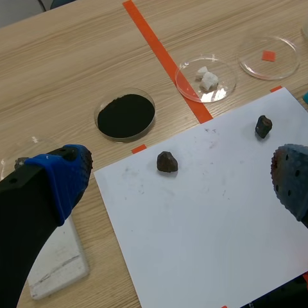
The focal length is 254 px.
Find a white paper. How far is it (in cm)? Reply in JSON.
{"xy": [209, 224], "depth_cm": 28.8}
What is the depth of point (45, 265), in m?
0.271
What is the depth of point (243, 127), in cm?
34.2
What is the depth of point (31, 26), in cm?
48.9
